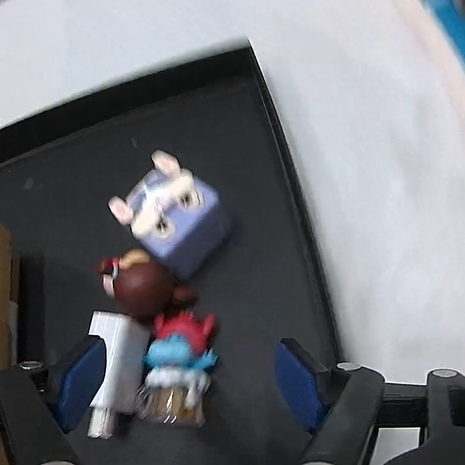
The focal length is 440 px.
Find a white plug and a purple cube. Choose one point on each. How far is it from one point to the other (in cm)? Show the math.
White plug: at (118, 370), depth ≈ 20.4 cm
Purple cube: at (183, 226), depth ≈ 22.2 cm
Gap in the image plane ≈ 7.6 cm
Depth gap = 22.2 - 20.4 = 1.8 cm
Total distance = √(gap in the image plane² + depth gap²) = √(7.6² + 1.8²) = 7.8 cm
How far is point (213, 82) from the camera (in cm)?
30.2
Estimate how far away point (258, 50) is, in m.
0.306
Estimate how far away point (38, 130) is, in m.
0.323
